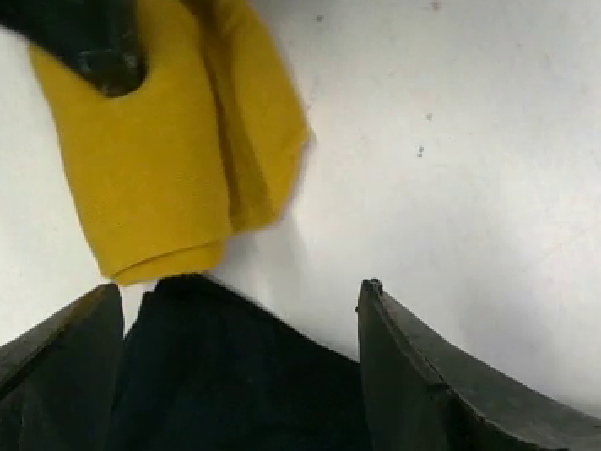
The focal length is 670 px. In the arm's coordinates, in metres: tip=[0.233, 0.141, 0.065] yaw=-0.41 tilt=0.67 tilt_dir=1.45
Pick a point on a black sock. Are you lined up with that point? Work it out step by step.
Black sock: pixel (247, 426)
Spot straight below the gripper: (285, 236)
Gap right in the picture ≈ -0.011 m
Gap up in the picture ≈ -0.062 m
Picture right, in the arm's axes = (cos(yaw), sin(yaw)) = (cos(-0.41), sin(-0.41)) = (0.917, -0.399)
Picture up, in the arm's axes = (-sin(yaw), cos(yaw)) = (0.399, 0.917)
Move = gap right · picture right + gap up · picture up = -0.011 · (0.917, -0.399) + (-0.062) · (0.399, 0.917) = (-0.035, -0.052) m
Target = tip + move = (0.233, 0.141) + (-0.035, -0.052) = (0.198, 0.089) m
Length of the move = √((-0.035)² + (-0.052)²) = 0.063 m
Lined up (within 0.02 m)? 0.063 ≥ 0.02, so no
